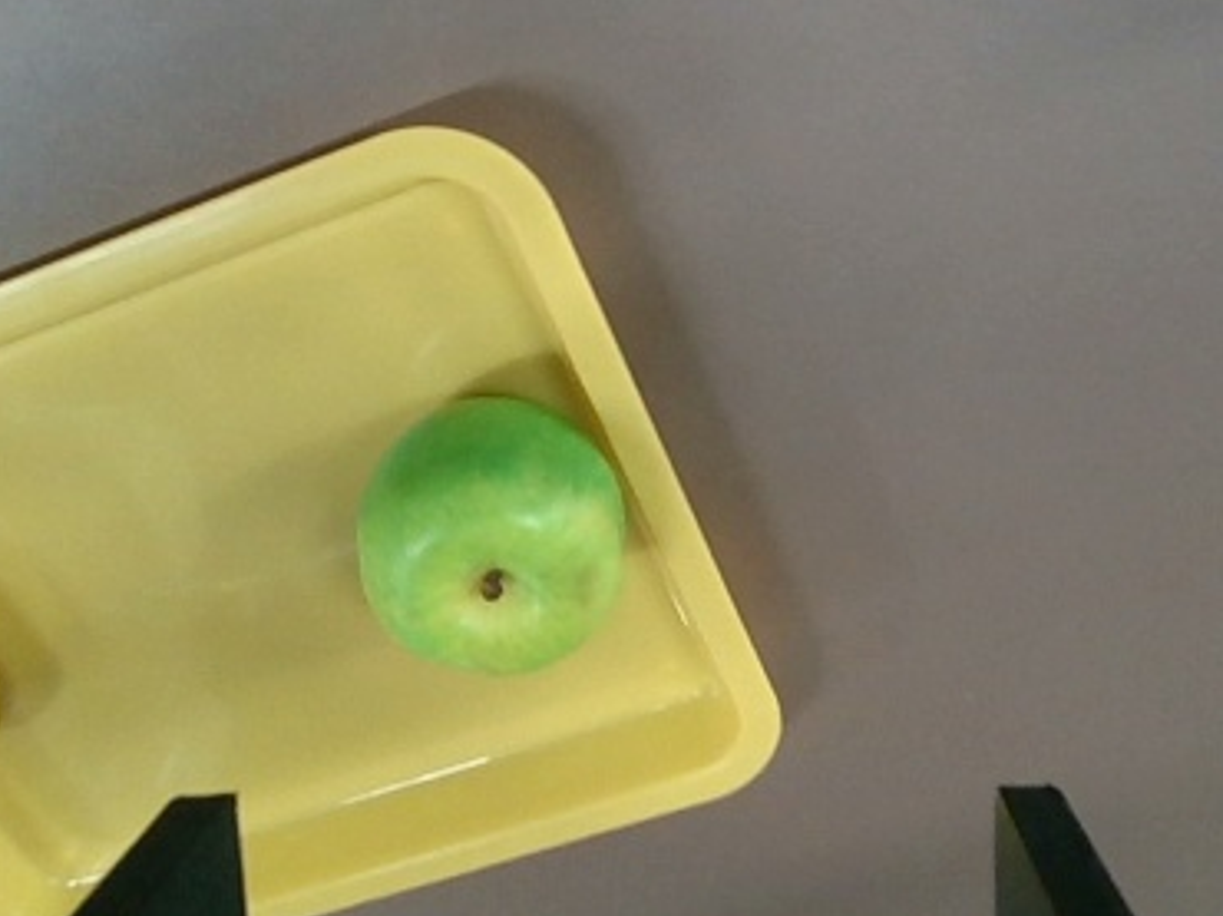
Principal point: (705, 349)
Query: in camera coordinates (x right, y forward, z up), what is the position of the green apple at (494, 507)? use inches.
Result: [-2.3, 14.0, -1.7]
